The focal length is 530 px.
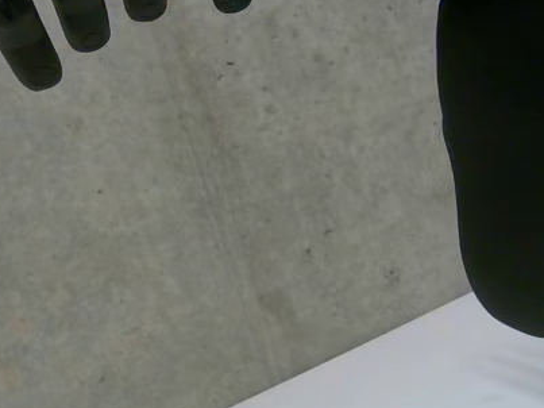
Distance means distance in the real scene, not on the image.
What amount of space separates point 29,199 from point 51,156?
0.058 m

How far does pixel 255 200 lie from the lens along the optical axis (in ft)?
2.335

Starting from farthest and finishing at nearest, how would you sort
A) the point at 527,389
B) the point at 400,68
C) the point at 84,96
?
the point at 400,68
the point at 84,96
the point at 527,389

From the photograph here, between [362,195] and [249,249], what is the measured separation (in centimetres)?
18.6

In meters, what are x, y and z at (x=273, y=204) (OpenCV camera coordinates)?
(0.001, 0.001, 0.720)

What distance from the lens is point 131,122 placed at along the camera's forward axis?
0.659 m

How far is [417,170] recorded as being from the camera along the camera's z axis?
2.629ft

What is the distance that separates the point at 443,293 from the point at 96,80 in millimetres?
579

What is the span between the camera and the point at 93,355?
0.632 meters

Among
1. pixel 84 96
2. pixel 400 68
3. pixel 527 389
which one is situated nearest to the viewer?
pixel 527 389

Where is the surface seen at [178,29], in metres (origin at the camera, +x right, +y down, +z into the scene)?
(-0.121, -0.226, 0.683)

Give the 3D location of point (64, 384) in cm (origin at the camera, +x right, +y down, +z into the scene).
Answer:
(-25.0, 21.6, 61.9)

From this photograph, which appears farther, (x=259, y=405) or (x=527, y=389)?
(x=259, y=405)

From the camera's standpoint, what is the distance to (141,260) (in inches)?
25.84

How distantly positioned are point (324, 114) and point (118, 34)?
0.294m

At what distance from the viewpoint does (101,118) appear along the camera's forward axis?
64.6cm

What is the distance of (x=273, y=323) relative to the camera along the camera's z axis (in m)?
0.714

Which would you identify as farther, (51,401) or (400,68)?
(400,68)

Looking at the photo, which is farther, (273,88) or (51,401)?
(273,88)

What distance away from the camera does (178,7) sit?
68.4 cm

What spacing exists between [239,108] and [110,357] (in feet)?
1.175

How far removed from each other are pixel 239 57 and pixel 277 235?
24.4cm

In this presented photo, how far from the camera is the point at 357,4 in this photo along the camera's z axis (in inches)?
30.49
